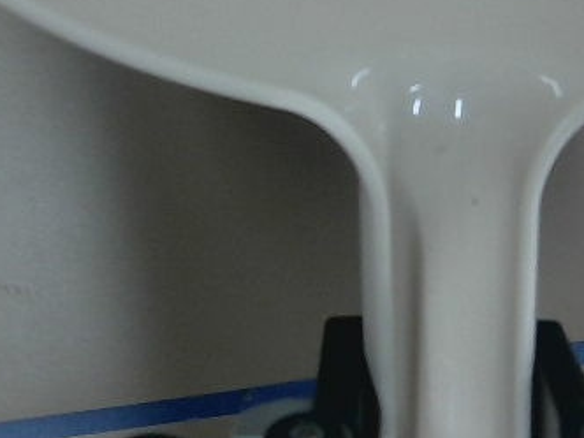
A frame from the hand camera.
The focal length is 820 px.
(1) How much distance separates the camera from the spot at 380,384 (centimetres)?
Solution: 14.1 centimetres.
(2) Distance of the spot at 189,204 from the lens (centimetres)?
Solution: 26.8 centimetres.
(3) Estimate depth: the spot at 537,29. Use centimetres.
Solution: 15.8 centimetres.
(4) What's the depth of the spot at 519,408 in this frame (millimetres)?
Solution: 142 millimetres.
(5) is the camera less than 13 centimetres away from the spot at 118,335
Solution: No.
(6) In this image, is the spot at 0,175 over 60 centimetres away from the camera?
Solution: No.
